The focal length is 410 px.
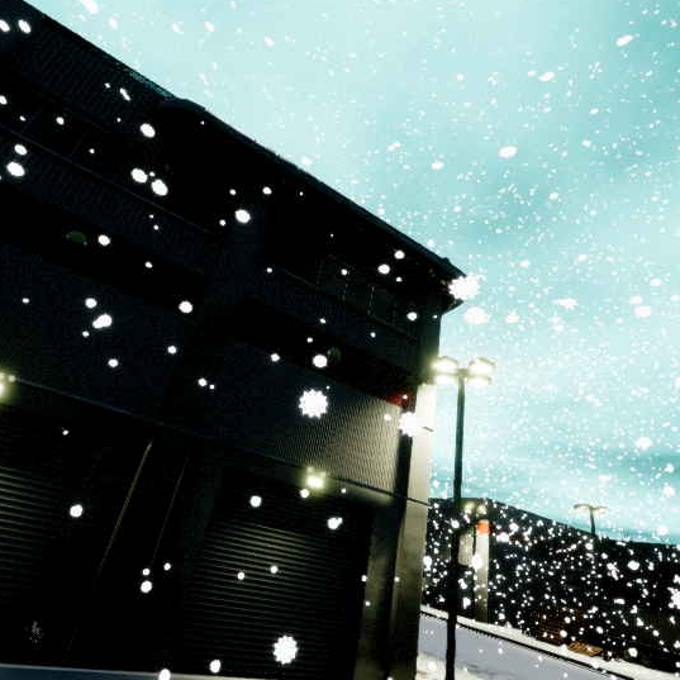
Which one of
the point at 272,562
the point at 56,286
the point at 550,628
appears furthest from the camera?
the point at 550,628

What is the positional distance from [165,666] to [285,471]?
4.91 meters

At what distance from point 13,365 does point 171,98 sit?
28.9 ft

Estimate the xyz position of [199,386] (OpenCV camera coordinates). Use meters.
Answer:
(-3.75, 1.25, 10.58)

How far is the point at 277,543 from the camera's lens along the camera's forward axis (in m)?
10.9

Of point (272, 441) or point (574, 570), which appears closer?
point (272, 441)

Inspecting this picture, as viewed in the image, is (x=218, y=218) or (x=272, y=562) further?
(x=218, y=218)

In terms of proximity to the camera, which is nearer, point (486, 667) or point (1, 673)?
point (1, 673)

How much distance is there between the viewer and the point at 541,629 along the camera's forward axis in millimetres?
32225

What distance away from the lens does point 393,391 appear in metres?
14.5

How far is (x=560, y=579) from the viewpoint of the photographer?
44.0 meters

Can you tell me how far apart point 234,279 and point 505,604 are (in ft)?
140

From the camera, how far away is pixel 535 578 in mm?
42246

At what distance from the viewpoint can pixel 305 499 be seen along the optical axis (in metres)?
11.8

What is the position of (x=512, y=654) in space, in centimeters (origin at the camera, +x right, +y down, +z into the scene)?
(1005, 1847, 2392)

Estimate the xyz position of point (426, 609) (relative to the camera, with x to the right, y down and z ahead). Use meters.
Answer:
(7.94, 25.23, 37.80)

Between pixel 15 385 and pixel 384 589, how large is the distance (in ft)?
36.2

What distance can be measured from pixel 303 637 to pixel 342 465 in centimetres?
453

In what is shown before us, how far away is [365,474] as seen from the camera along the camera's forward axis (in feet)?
41.9

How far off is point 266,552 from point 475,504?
1487 inches

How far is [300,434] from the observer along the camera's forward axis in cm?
1198

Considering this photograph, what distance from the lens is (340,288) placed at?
1484cm

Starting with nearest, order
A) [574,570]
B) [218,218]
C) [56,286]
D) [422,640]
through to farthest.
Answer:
1. [56,286]
2. [218,218]
3. [422,640]
4. [574,570]
